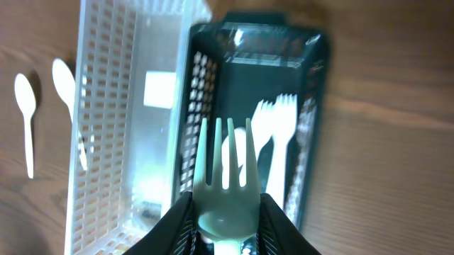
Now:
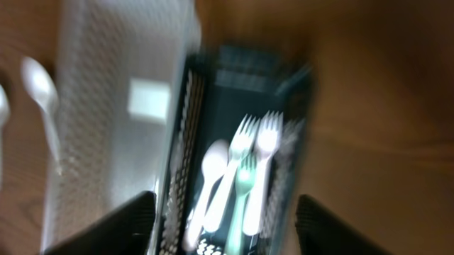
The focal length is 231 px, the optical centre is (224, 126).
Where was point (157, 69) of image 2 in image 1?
[169, 56]
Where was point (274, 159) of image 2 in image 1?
[295, 141]
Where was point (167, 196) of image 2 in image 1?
[179, 182]
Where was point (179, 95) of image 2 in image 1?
[183, 72]
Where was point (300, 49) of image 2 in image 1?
[317, 18]
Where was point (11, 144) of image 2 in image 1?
[43, 141]
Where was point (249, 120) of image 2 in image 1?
[265, 100]
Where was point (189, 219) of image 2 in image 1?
hidden
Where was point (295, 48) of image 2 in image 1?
[311, 17]
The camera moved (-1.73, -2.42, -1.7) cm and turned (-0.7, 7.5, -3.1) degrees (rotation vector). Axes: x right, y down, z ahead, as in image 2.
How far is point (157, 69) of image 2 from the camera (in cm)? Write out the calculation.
Match in image 1: (169, 56)
Lens distortion: small
Without the rotation = (169, 56) rotated by (0.7, -7.5, 3.1) degrees = (140, 46)
Parallax in y = 46 - 69 = -23 px
Pixels from centre = 46 - 126 = -80 px
Depth = (focal length × move down - pixels from centre × move ahead) / parallax = (231 × (-2.42) - (-80) × (-1.7)) / (-23) = (-559.02 - 136) / (-23) = -695.02 / (-23) = 30.2 cm
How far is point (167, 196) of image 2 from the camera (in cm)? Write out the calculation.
Match in image 1: (179, 182)
Lens distortion: small
Without the rotation = (179, 182) rotated by (0.7, -7.5, 3.1) degrees = (144, 178)
Parallax in x = 144 - 167 = -23 px
Pixels from centre = 144 - 224 = -80 px
Depth = (focal length × move right - pixels from centre × move ahead) / parallax = (231 × (-1.73) - (-80) × (-1.7)) / (-23) = (-399.63 - 136) / (-23) = -535.63 / (-23) = 23.3 cm
